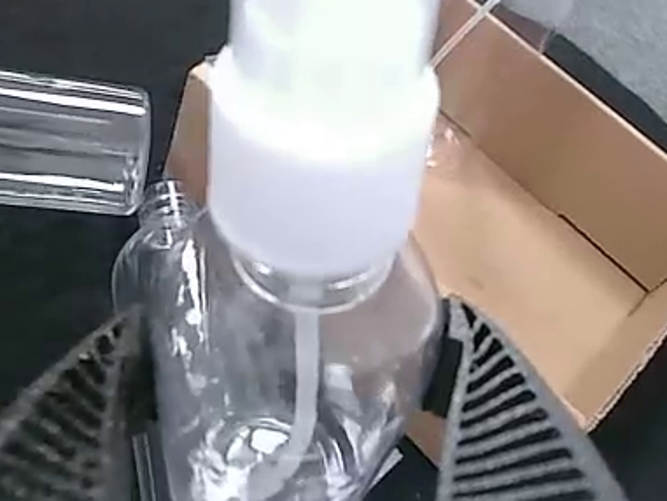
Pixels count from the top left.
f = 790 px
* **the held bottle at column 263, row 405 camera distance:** 115 millimeters
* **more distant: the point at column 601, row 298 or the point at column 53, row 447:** the point at column 601, row 298
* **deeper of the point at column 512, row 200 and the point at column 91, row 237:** the point at column 512, row 200
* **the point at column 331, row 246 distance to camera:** 96 millimeters
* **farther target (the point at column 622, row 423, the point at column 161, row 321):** the point at column 622, row 423
